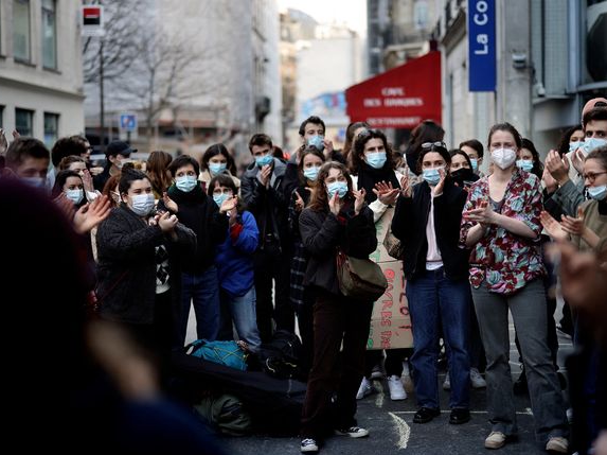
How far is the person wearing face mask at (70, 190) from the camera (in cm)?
790.8
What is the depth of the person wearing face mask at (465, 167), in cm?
854.7
